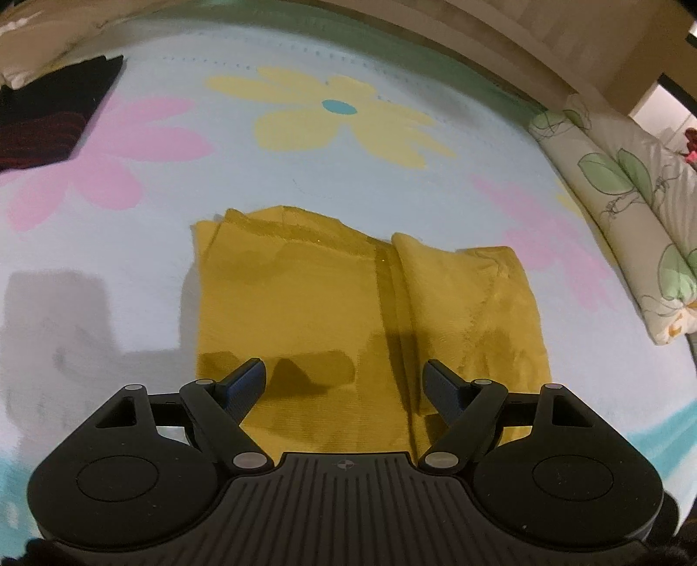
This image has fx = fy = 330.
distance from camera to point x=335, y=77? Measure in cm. 41.1 cm.
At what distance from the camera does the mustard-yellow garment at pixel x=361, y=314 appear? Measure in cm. 21.2 cm.
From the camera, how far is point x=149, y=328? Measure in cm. 16.1 cm.
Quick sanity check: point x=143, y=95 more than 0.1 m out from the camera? Yes.
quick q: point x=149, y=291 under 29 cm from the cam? Yes.
